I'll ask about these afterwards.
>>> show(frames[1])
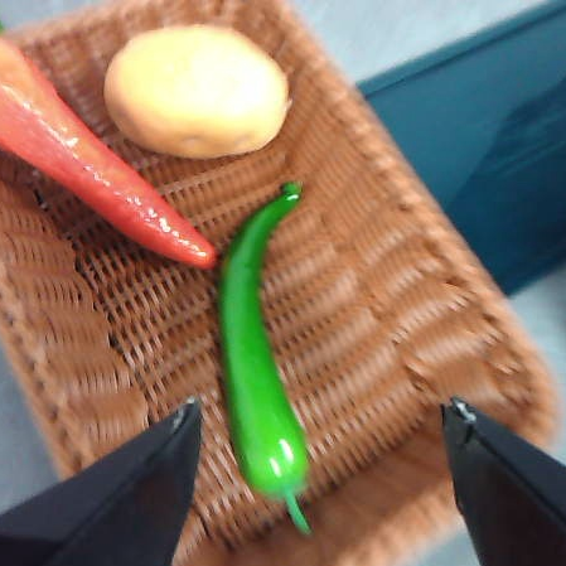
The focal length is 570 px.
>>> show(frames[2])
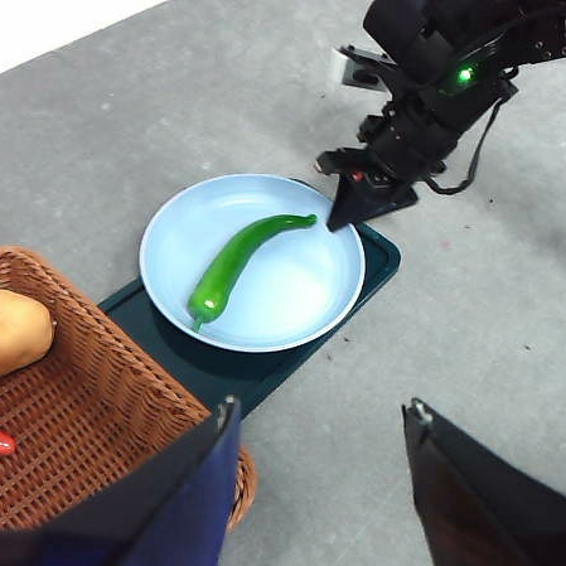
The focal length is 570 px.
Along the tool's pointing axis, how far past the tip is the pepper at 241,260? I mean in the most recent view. 390 mm.
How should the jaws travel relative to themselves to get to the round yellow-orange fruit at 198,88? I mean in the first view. 60 mm left, 72 mm up, 176 mm forward.
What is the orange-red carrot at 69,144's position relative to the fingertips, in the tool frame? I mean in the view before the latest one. 115 mm left, 48 mm up, 154 mm forward.
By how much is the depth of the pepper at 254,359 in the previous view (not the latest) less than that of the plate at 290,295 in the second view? 264 mm.
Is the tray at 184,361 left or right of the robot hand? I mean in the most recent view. Left.
